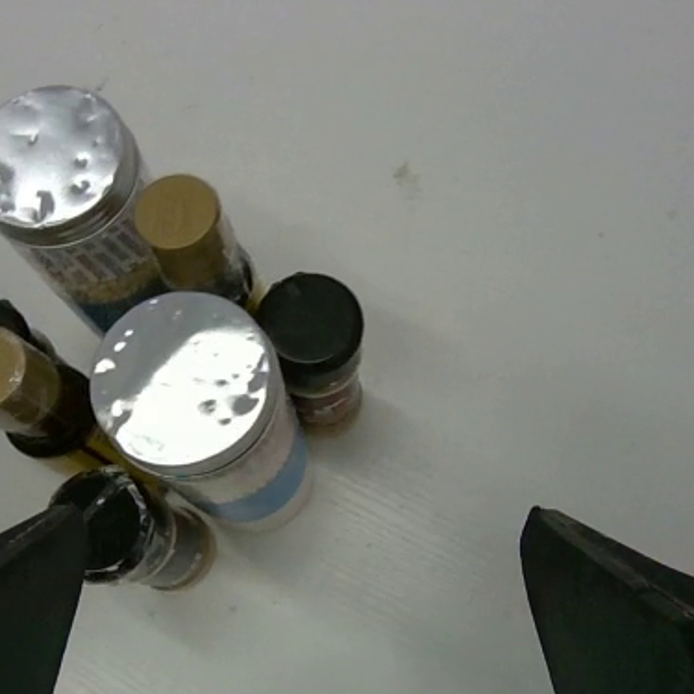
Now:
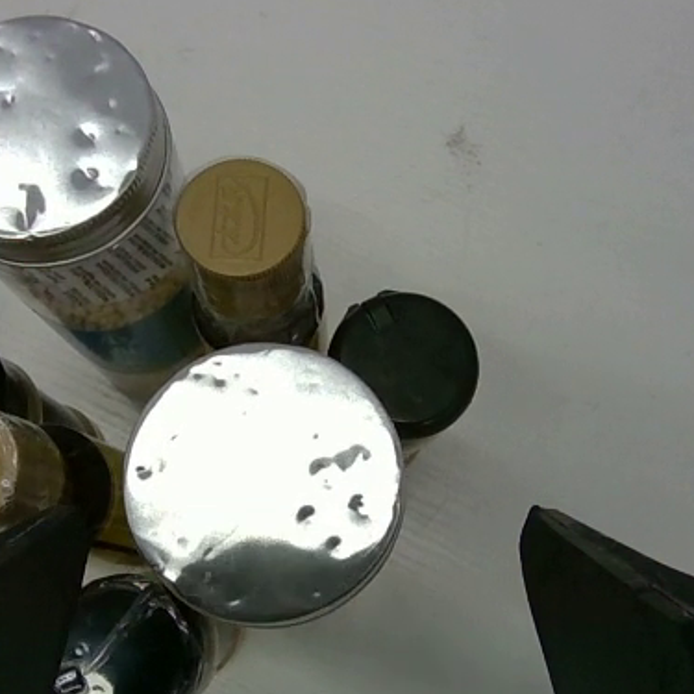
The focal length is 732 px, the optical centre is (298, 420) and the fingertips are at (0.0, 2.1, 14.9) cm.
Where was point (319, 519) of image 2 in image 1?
[218, 408]
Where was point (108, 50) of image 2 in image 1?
[98, 107]
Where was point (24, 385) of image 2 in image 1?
[46, 347]
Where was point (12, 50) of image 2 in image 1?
[36, 108]
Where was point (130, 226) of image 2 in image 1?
[110, 221]
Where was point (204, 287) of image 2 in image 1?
[159, 263]
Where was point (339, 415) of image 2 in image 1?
[231, 339]
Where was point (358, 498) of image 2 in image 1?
[245, 396]
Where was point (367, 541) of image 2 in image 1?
[246, 421]
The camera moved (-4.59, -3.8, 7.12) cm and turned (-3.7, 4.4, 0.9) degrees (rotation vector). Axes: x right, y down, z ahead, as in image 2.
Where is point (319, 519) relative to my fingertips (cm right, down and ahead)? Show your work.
In image 1: (218, 408)
Lens distortion: small
With the camera's turn undone = (218, 408) rotated by (3.7, -4.4, -0.9) degrees = (160, 362)
Parallax in x = 160 - 319 = -159 px
Pixels from centre = 160 - 298 = -138 px
Depth = (focal length * move right - pixels from centre * move ahead) / parallax = (732 * (-4.59) - (-138) * 7.12) / (-159) = (-3359.88 - (-982.56)) / (-159) = -2377.32 / (-159) = 15.0 cm
Right of the camera = (x - centre x) * depth / focal length = (319 - 298) * 15.0 / 732 = 0.4 cm
Down from the camera = (y - centre y) * depth / focal length = (519 - 420) * 15.0 / 732 = 2.0 cm
From the fingertips = (right, down, depth) - fingertips = (0.4, 2.0, 15.0) - (0.0, 2.1, 14.9) = (0.4, -0.1, 0.1) cm
If I closed now, would that point be between the fingertips? yes
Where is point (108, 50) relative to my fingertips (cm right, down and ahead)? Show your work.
In image 1: (98, 107)
Lens distortion: small
With the camera's turn undone = (98, 107) rotated by (3.7, -4.4, -0.9) degrees = (23, 44)
Parallax in x = 23 - 108 = -85 px
Pixels from centre = 23 - 298 = -275 px
Depth = (focal length * move right - pixels from centre * move ahead) / parallax = (732 * (-4.59) - (-275) * 7.12) / (-85) = (-3359.88 - (-1958)) / (-85) = -1401.88 / (-85) = 16.5 cm
Right of the camera = (x - centre x) * depth / focal length = (108 - 298) * 16.5 / 732 = -4.3 cm
Down from the camera = (y - centre y) * depth / focal length = (50 - 420) * 16.5 / 732 = -8.3 cm
From the fingertips = (right, down, depth) - fingertips = (-4.3, -8.3, 16.5) - (0.0, 2.1, 14.9) = (-4.3, -10.4, 1.6) cm
If I closed now, would that point be between the fingertips? no
